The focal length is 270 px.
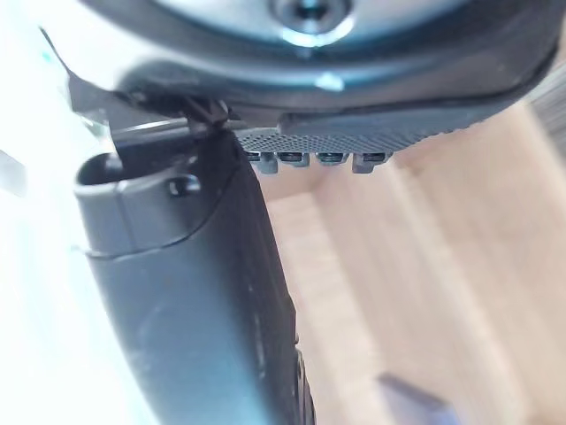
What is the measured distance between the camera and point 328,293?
23.56 inches

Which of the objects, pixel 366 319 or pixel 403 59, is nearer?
pixel 403 59

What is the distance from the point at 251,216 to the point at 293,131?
0.022 metres

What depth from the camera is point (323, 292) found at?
0.598 meters

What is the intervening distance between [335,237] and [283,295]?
0.539 meters

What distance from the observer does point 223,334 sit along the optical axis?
53 mm

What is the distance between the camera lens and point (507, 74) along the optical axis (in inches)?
1.97

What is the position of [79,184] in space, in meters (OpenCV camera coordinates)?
(-0.035, -0.005, 0.044)

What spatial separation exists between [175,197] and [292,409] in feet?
0.208

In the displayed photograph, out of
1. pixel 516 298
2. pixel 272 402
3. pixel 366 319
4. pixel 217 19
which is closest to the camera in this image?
pixel 217 19

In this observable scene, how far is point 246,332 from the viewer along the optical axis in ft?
0.181

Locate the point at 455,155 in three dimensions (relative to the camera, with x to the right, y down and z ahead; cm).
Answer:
(26.3, -9.6, 42.2)

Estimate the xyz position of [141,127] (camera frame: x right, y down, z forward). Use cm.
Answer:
(-2.7, -1.6, 4.9)

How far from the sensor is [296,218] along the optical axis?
62.8 cm

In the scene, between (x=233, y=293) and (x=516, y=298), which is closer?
(x=233, y=293)

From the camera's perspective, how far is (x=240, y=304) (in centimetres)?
5.5

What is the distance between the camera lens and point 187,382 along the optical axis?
0.181 feet

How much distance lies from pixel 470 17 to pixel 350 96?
21mm

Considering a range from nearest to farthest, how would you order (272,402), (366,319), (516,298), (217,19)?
(217,19)
(272,402)
(516,298)
(366,319)

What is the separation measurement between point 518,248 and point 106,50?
1.699ft

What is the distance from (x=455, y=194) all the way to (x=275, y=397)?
17.62 inches

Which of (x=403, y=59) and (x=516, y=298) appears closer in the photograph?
(x=403, y=59)

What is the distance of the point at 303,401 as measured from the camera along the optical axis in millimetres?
82
